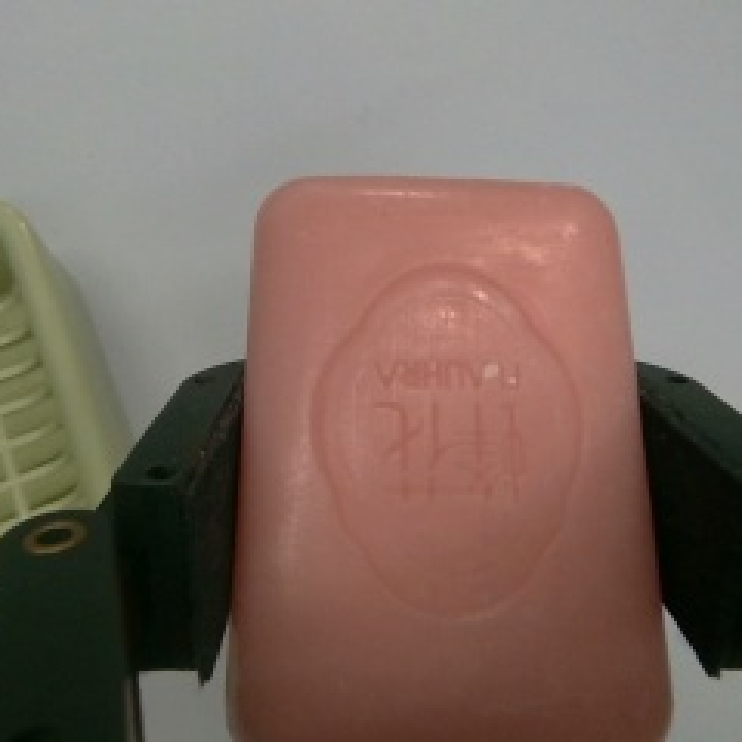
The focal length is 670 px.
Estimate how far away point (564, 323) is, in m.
0.08
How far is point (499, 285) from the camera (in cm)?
8.4
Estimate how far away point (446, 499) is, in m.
0.08
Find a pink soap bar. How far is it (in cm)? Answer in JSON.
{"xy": [449, 610], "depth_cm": 7.5}
